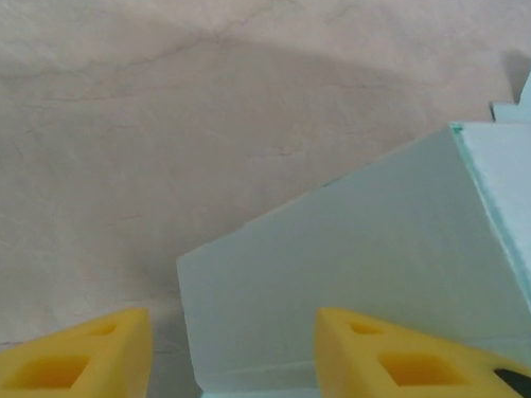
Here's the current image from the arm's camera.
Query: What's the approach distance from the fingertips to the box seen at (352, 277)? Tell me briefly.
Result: Roughly 0.7 cm.
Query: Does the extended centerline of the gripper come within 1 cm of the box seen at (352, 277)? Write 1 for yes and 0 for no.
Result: 0
